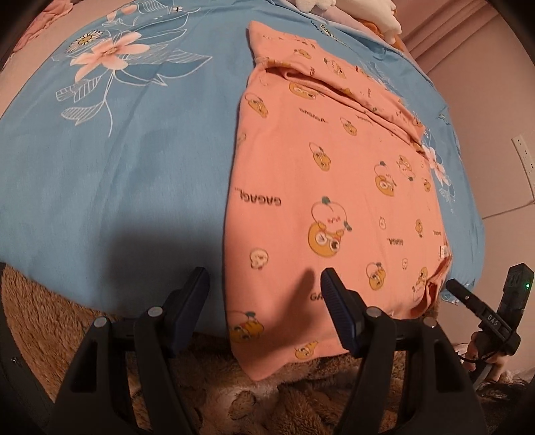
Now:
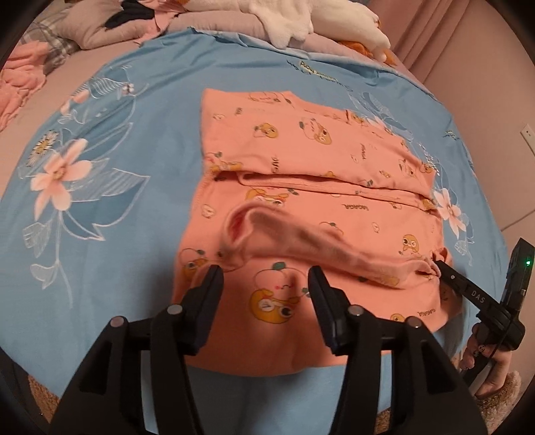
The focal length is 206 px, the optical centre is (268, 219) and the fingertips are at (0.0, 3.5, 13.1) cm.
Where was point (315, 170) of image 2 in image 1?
[338, 84]
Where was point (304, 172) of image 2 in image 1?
[331, 83]
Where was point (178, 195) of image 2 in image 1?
[236, 73]
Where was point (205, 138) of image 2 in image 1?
[256, 46]
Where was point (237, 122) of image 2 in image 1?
[280, 44]
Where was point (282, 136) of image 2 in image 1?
[313, 60]
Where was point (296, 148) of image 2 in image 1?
[324, 69]
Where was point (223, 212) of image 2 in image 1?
[274, 87]
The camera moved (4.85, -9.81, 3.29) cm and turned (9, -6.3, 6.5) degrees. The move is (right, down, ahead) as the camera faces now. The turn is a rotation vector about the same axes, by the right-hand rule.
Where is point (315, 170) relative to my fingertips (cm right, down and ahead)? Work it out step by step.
In image 1: (338, 84)
Lens distortion: too large to triangulate
Depth ≈ 18.9 cm
Right of the camera ≈ 4.5 cm
Down from the camera ≈ -4.6 cm
Offset = (right, down, depth) - fingertips = (4.5, -4.6, 18.9) - (0.0, 3.5, 13.1) = (4.5, -8.1, 5.8) cm
Between the fingers? no
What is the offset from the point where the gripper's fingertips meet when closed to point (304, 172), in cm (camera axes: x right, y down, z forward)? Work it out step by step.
In image 1: (331, 83)
Lens distortion: too large to triangulate
Depth ≈ 18.6 cm
Right of the camera ≈ 3.4 cm
Down from the camera ≈ -4.3 cm
Offset = (right, down, depth) - fingertips = (3.4, -4.3, 18.6) - (0.0, 3.5, 13.1) = (3.4, -7.8, 5.5) cm
Between the fingers? no
